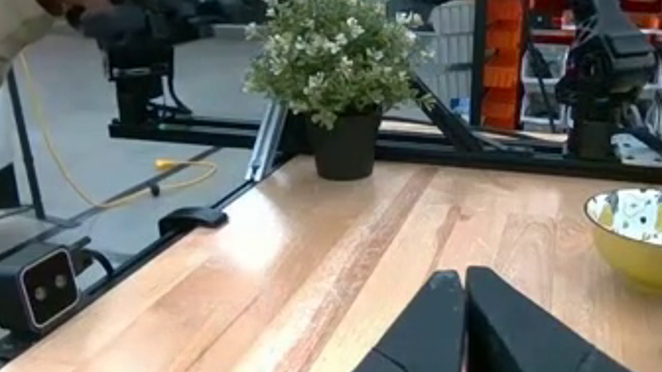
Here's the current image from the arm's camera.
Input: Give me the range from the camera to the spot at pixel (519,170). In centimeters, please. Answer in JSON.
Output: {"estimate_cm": 75.2}
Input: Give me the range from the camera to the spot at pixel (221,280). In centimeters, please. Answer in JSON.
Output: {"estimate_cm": 51.8}
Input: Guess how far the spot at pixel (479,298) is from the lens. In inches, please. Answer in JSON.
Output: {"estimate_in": 3.5}
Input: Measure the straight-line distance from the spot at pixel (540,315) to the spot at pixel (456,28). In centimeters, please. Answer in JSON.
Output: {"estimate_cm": 344.8}
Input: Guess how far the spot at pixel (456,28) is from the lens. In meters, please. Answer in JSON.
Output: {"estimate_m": 3.358}
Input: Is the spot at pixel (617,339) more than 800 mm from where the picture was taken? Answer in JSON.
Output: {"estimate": false}
